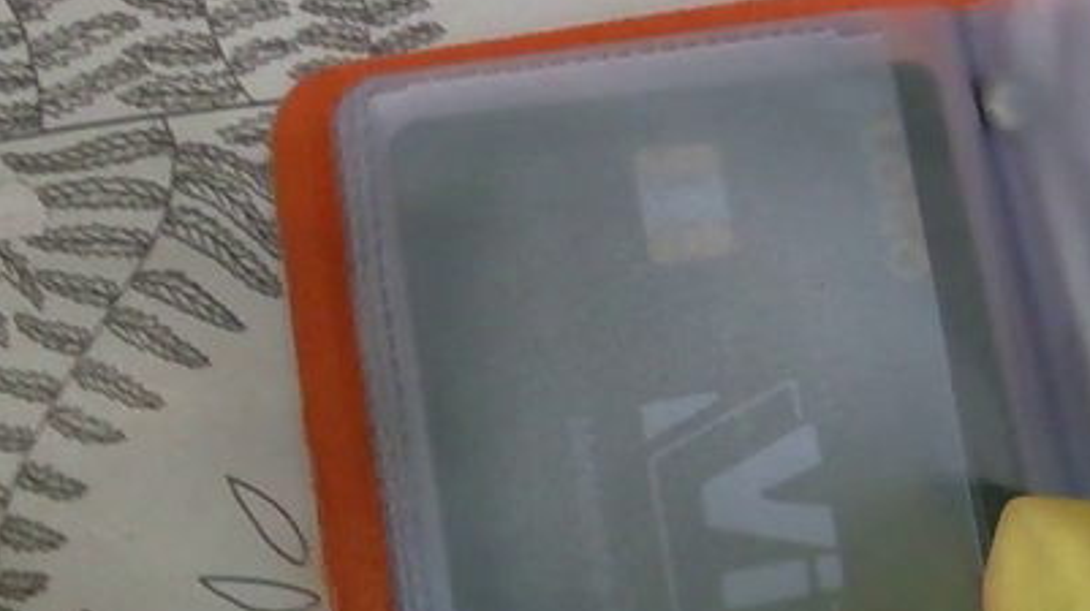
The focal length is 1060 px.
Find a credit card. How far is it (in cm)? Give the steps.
Pixel: (716, 430)
Endpoints: (432, 493), (1006, 438)
Size in pixels = √((1006 - 432)² + (493 - 438)²) = 577 px
True size ≈ 5.3 cm
Depth = focal length × true size / size in pixels = 1060 × 5.3 / 577 = 9.7 cm
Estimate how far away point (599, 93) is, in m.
0.101
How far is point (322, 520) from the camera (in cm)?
9.9
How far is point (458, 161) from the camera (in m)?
0.099
